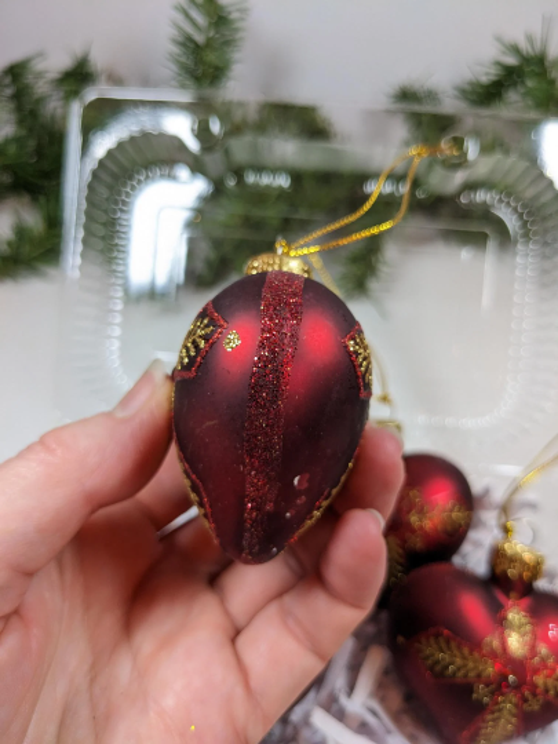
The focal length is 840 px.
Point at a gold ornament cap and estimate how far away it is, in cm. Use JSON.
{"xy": [277, 265], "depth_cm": 20.1}
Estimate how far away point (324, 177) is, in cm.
28.8
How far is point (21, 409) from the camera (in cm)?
29.9
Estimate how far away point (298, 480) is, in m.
0.182
